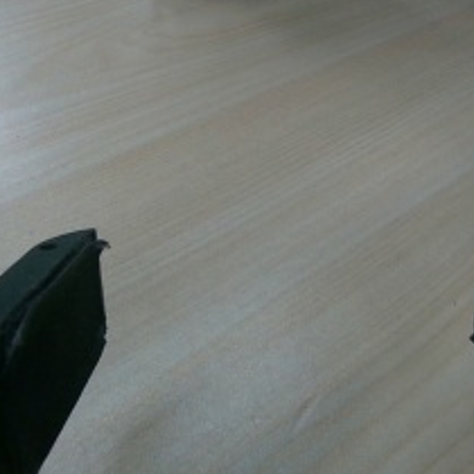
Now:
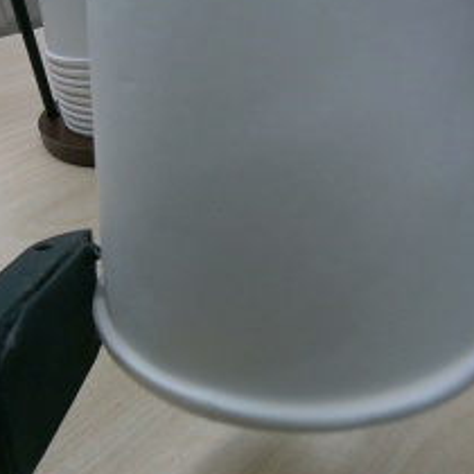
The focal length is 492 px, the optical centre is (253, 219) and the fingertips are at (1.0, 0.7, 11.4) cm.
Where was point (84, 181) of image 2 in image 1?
[179, 4]
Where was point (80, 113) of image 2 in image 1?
out of view
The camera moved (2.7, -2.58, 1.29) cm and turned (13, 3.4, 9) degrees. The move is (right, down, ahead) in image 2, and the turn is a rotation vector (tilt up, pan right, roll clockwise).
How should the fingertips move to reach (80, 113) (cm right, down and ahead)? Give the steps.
In image 1: out of view, so can't triangulate
Depth by eye: about 27.0 cm
Right of the camera = (x - centre x) * depth / focal length = (80 - 253) * 27.0 / 492 = -9.5 cm
Down from the camera = (y - centre y) * depth / focal length = (113 - 219) * 27.0 / 492 = -5.8 cm
Offset = (right, down, depth) - fingertips = (-9.5, -5.8, 27.0) - (1.0, 0.7, 11.4) = (-10.5, -6.5, 15.6) cm
Between the fingers? no
